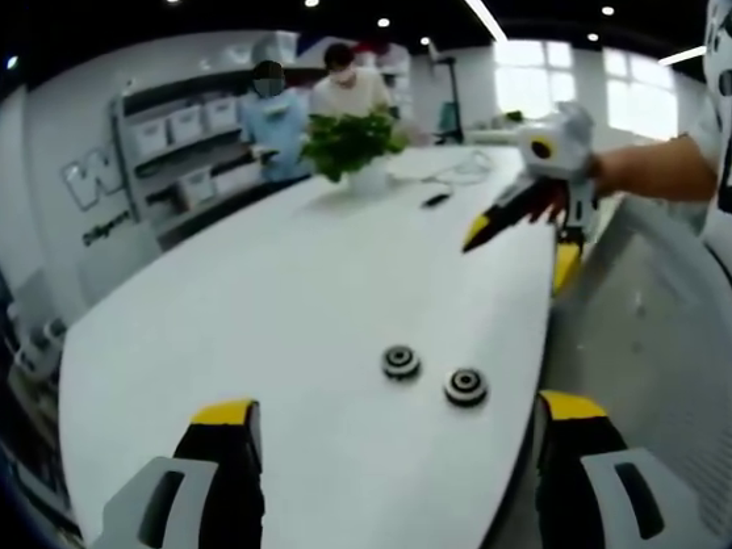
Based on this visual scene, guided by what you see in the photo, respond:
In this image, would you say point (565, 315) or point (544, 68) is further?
point (544, 68)

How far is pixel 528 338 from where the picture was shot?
292mm

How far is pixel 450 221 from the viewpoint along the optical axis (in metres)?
0.625

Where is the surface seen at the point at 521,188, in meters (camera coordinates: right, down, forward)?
(0.172, -0.098, 0.269)

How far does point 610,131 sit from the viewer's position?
8.647 feet

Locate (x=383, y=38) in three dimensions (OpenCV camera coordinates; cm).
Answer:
(15.5, -372.6, 325.4)

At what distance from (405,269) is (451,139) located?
181.6 cm

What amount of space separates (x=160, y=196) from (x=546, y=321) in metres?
2.925

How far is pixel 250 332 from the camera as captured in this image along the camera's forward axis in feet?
1.338

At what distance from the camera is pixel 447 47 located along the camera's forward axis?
3624 millimetres

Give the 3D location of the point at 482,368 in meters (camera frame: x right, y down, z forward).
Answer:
(0.127, 0.105, 0.276)

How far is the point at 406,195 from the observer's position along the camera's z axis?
86.4cm

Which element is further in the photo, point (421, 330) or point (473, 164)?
point (473, 164)

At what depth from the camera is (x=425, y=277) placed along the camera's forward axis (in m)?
0.448

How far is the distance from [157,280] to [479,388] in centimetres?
89.8

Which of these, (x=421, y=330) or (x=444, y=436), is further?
(x=421, y=330)

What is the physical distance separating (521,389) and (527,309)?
0.134 meters

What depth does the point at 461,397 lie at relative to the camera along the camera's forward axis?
235mm

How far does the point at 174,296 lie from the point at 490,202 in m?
0.862

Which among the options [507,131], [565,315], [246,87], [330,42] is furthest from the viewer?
[330,42]

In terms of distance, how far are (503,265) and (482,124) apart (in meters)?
4.280

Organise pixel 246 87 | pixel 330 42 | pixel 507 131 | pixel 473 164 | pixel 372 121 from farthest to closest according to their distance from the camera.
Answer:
pixel 330 42 → pixel 507 131 → pixel 246 87 → pixel 473 164 → pixel 372 121

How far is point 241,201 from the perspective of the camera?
262.5cm
